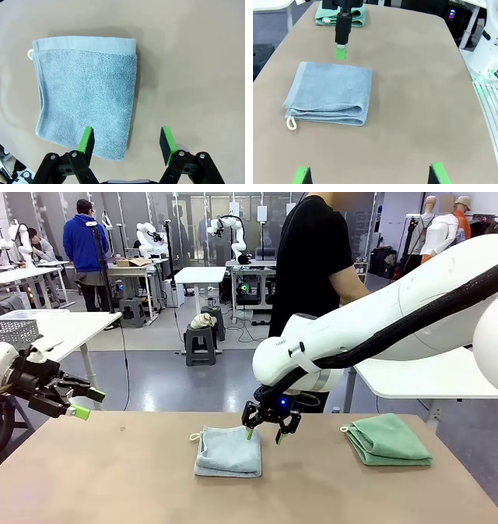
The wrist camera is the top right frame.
The estimated depth of the grey-blue towel at (330, 92) from the camera is 18.9 in.
Edge to edge, the grey-blue towel at (330, 92) spans 7.4 in.
Looking through the camera, the mint green towel at (330, 17) is about 27.6 in away.
The mint green towel at (330, 17) and the grey-blue towel at (330, 92) sit about 14.6 in from each other.
